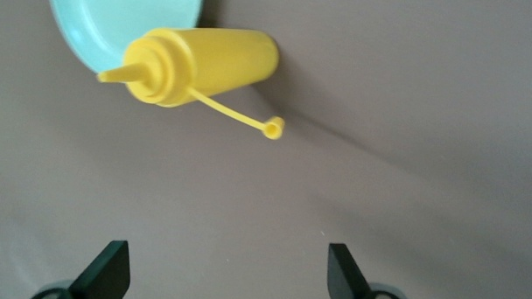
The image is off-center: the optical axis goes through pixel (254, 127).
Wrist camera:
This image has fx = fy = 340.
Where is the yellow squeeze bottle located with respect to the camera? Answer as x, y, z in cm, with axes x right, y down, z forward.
(-4.4, -3.2, 18.6)
